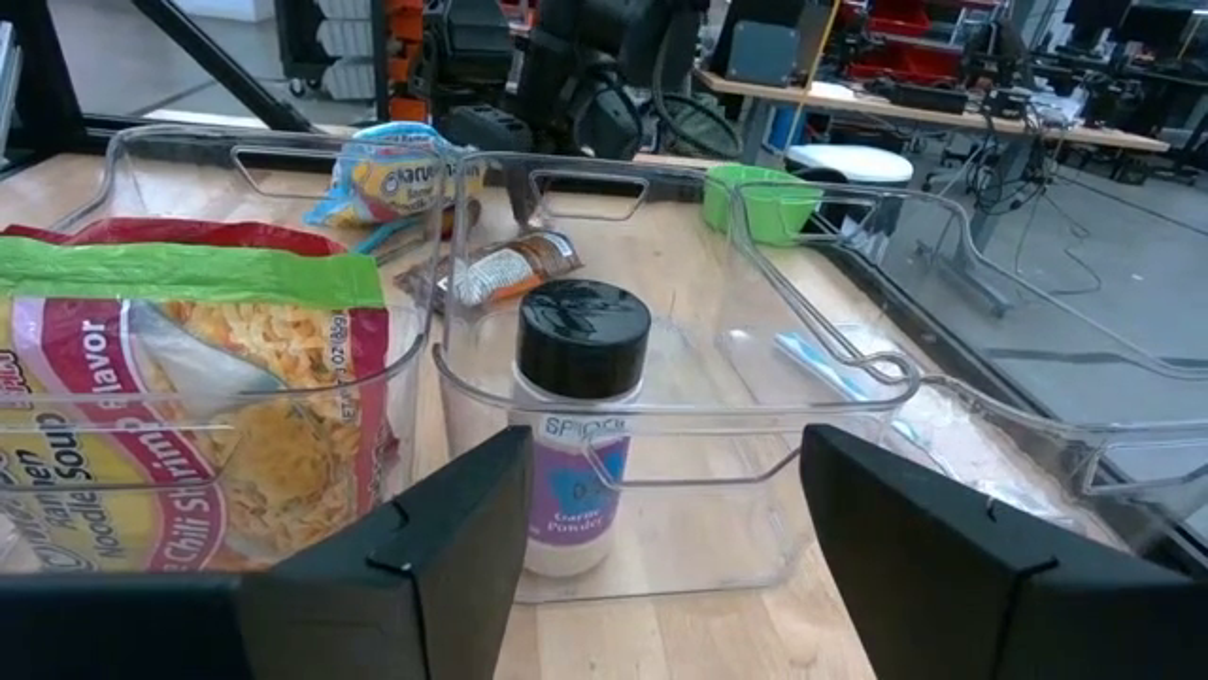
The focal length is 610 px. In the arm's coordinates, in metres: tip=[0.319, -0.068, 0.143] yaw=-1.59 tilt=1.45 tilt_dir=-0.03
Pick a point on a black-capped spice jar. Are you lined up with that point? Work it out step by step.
Black-capped spice jar: pixel (582, 425)
Going straight down, the gripper lands: below the image
Error right in the image ~ -0.012 m
Error up in the image ~ 0.075 m
Image right, in the arm's axes = (cos(yaw), sin(yaw)) = (cos(-1.59), sin(-1.59)) = (-0.019, -1.000)
Image up, in the arm's axes = (-sin(yaw), cos(yaw)) = (1.000, -0.019)
Move = error right * image right + error up * image up = -0.012 * (-0.019, -1.000) + 0.075 * (1.000, -0.019) = (0.075, 0.011) m
Target = tip + move = (0.319, -0.068) + (0.075, 0.011) = (0.394, -0.057) m
Length of the move = sqrt(0.075**2 + 0.011**2) = 0.076 m
Lined up (within 0.02 m)? 0.076 >= 0.02, so no
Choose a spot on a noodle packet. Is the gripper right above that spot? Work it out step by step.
Noodle packet: pixel (191, 416)
Going straight down, the gripper lands: below the image
Error right in the image ~ -0.116 m
Error up in the image ~ 0.043 m
Image right, in the arm's axes = (cos(yaw), sin(yaw)) = (cos(-1.59), sin(-1.59)) = (-0.019, -1.000)
Image up, in the arm's axes = (-sin(yaw), cos(yaw)) = (1.000, -0.019)
Move = error right * image right + error up * image up = -0.116 * (-0.019, -1.000) + 0.043 * (1.000, -0.019) = (0.045, 0.115) m
Target = tip + move = (0.319, -0.068) + (0.045, 0.115) = (0.364, 0.047) m
Length of the move = sqrt(0.045**2 + 0.115**2) = 0.123 m
Lined up (within 0.02 m)? 0.123 >= 0.02, so no
